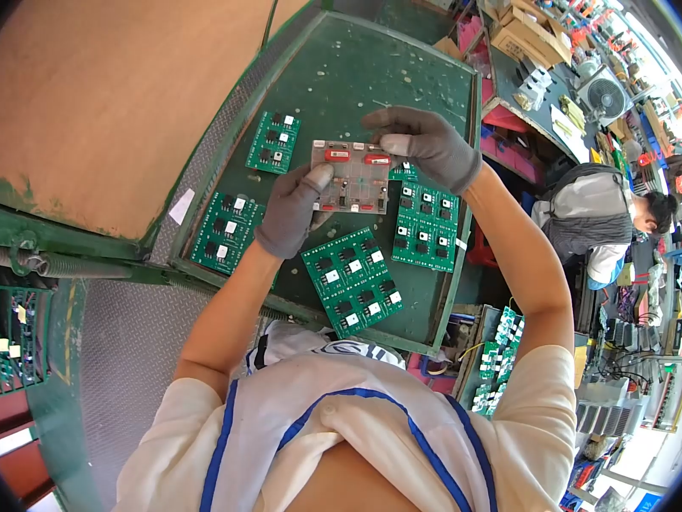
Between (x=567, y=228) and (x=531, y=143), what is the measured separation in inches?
29.76

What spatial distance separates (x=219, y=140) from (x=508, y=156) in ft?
5.034

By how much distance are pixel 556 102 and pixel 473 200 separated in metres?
1.446

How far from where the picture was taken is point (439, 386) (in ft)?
3.321

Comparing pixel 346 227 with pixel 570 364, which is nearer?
pixel 570 364

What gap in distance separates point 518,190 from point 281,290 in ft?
5.334

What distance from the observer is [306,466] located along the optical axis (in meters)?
0.149

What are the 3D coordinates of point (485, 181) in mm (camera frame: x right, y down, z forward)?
(163, -83, 259)

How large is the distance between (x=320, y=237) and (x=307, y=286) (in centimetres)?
9.5

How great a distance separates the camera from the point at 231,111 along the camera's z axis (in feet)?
1.440

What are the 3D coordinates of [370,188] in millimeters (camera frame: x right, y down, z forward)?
(33, -77, 293)

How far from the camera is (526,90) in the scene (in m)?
0.868

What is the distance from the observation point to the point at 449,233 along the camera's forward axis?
499 millimetres

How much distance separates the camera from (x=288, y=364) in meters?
0.283

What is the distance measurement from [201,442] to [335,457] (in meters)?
0.115

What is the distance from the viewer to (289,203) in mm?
274

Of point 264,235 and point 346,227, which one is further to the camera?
point 346,227

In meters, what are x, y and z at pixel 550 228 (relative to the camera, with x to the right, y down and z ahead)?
(0.946, -0.120, 0.919)

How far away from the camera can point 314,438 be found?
17.6 centimetres

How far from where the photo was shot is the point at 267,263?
0.309 meters
